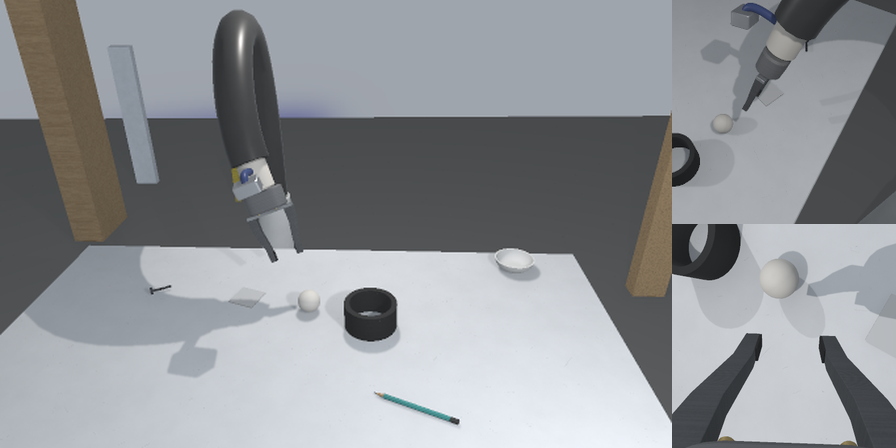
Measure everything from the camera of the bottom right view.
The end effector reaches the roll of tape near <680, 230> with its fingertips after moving 149 millimeters left, 78 millimeters up and 159 millimeters forward.
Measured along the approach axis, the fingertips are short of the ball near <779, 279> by 68 millimeters.
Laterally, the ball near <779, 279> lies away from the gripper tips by 12 millimeters left.
